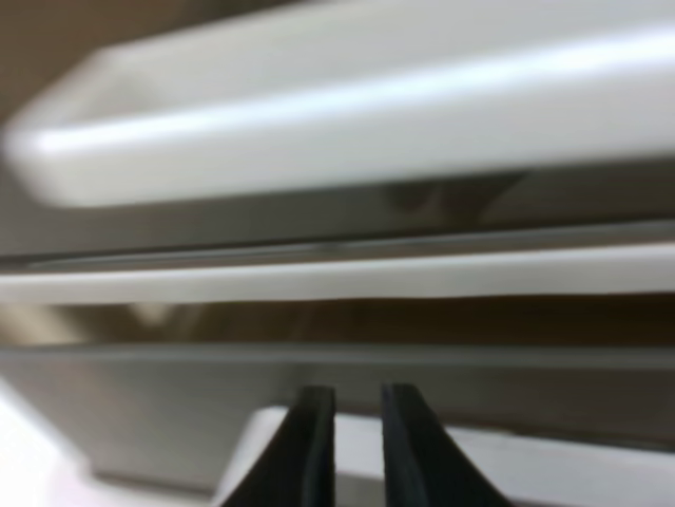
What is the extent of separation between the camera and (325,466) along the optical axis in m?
0.096

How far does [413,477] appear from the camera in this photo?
8.5 cm

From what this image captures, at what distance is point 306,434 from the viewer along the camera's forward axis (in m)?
0.096

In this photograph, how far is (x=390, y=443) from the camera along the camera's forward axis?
10.0cm

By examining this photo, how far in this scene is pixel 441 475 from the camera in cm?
8.5

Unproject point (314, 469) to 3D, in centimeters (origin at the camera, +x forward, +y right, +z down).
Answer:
(8.8, -0.3, 2.9)

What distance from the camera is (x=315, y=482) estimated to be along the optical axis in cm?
8.7

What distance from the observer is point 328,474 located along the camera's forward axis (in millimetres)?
102

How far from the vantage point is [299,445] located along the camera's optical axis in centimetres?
9.4

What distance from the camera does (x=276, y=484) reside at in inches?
3.31

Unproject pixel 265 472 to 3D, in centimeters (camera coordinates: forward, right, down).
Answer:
(8.7, -1.0, 2.9)
